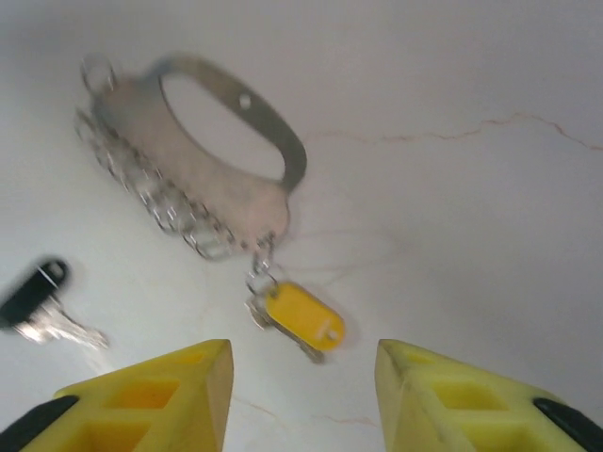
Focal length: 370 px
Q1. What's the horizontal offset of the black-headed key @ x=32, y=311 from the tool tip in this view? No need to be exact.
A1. To line the gripper up with the black-headed key @ x=32, y=311, it needs to move 6 inches left.

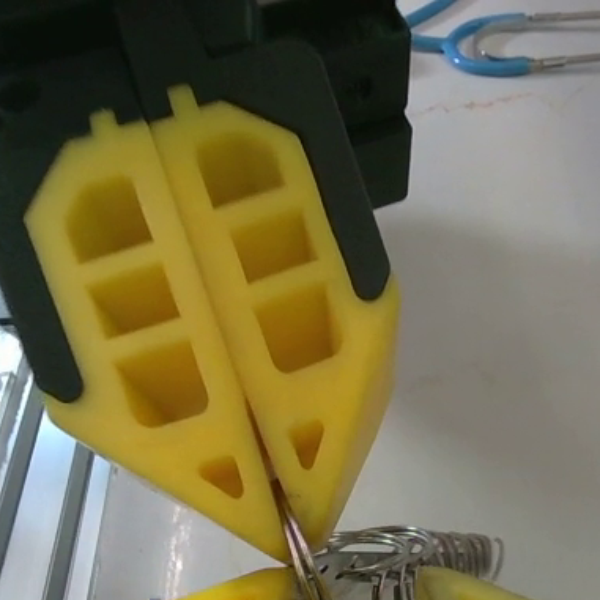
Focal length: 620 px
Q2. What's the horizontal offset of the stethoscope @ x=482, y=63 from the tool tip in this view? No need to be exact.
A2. To line the gripper up with the stethoscope @ x=482, y=63, it needs to move 3 inches right.

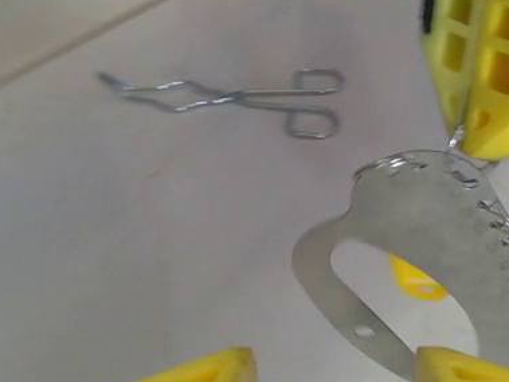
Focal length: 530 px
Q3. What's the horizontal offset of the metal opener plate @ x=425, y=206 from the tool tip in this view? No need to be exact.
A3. To line the gripper up with the metal opener plate @ x=425, y=206, it needs to move 1 inch right.

